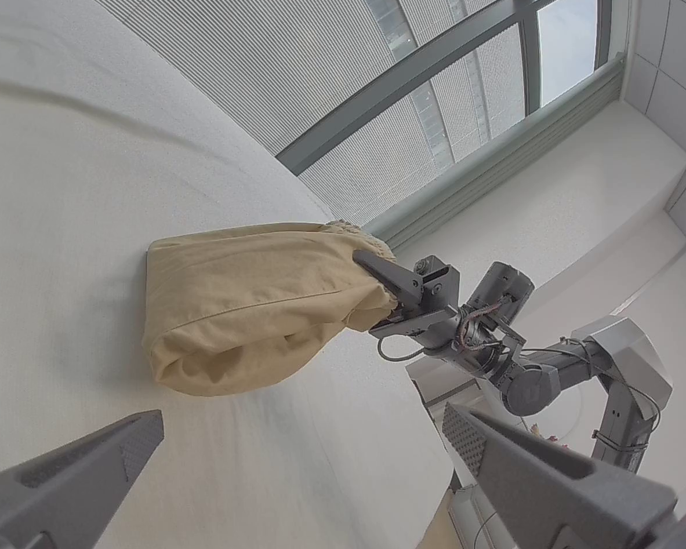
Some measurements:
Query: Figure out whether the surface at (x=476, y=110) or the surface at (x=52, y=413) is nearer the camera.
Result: The surface at (x=52, y=413).
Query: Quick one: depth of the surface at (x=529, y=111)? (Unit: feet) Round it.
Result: Approximately 6 ft.
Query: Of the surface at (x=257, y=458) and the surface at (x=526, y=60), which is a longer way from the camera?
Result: The surface at (x=526, y=60).
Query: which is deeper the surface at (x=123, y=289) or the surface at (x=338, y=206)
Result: The surface at (x=338, y=206).
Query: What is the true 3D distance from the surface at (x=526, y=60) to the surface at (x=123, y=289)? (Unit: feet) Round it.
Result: Approximately 7 ft.
